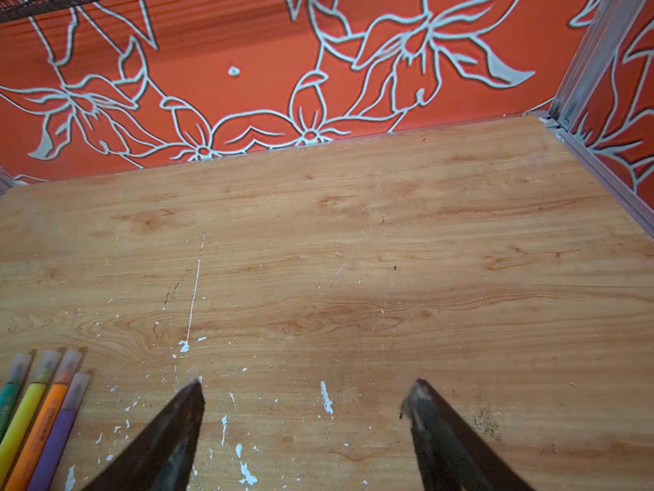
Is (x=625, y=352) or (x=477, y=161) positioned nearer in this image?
(x=625, y=352)

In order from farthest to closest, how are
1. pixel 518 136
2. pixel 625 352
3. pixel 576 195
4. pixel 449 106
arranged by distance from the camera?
1. pixel 449 106
2. pixel 518 136
3. pixel 576 195
4. pixel 625 352

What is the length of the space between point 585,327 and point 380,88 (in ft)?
1.392

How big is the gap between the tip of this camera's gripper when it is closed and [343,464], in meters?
0.195

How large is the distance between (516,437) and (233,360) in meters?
0.268

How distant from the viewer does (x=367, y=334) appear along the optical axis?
12.00 inches

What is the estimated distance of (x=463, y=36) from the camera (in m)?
0.444

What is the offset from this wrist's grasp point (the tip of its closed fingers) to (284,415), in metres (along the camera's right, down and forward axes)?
(-0.033, 0.105, 0.171)

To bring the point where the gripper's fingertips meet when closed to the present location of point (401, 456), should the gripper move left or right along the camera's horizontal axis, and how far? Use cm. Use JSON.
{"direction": "right", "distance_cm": 7.0}

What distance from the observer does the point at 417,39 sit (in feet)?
1.458

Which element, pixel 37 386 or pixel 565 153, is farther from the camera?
pixel 565 153

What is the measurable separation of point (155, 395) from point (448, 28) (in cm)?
61.8

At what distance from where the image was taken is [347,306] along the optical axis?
0.327 metres

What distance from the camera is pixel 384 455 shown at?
24.3 cm

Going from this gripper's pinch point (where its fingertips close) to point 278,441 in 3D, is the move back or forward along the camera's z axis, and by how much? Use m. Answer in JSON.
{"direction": "forward", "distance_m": 0.159}

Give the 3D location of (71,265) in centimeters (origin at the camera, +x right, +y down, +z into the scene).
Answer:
(-41.4, 3.1, 41.4)

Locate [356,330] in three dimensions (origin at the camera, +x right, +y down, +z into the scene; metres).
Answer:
(0.031, 0.087, 0.308)

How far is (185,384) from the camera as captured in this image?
0.291m

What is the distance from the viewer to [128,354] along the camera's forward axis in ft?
1.042

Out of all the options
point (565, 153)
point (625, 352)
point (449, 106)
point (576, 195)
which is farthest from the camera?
point (449, 106)

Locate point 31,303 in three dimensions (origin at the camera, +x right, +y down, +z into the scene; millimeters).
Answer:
(-442, 81, 379)

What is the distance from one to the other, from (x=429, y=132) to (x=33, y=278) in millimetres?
706

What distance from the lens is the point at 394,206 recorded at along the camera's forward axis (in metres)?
0.411

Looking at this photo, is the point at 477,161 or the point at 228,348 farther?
the point at 477,161

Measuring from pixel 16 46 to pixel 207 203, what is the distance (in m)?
0.401

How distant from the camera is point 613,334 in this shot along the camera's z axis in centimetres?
28.3

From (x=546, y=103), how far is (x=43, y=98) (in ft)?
3.086
